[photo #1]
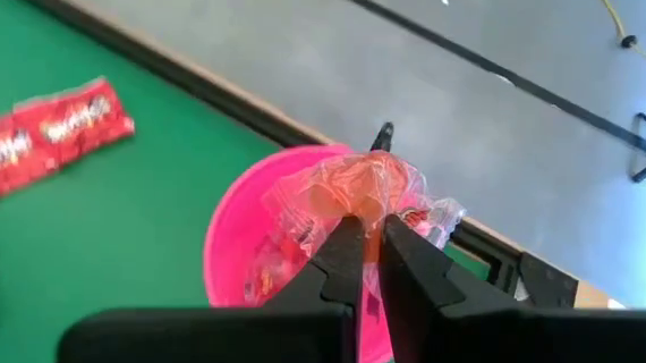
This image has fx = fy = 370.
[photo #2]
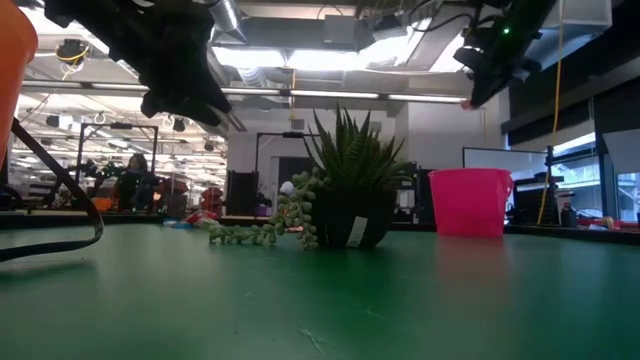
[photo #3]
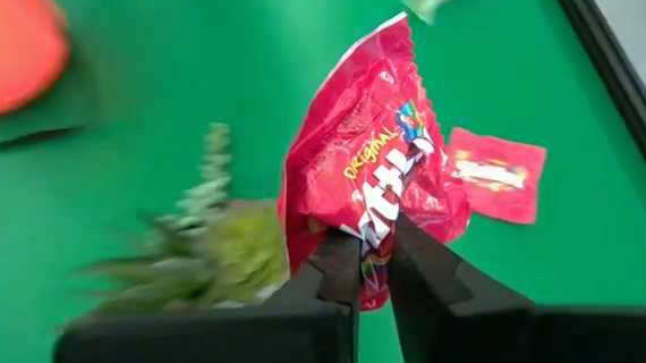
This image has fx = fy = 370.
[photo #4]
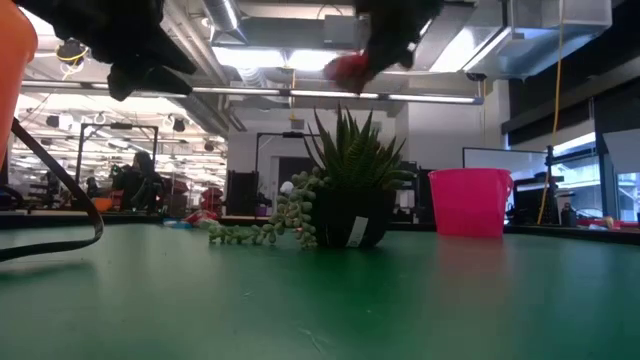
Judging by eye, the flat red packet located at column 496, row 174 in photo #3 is 0.33 m from the camera.
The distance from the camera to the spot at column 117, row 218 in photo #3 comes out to 0.34 m.
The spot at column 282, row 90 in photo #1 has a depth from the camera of 1.43 m.
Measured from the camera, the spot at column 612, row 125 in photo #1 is 1.61 m away.
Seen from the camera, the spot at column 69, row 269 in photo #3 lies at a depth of 0.33 m.
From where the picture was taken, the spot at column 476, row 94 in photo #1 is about 1.56 m away.
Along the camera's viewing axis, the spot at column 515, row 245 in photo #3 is 0.31 m out.
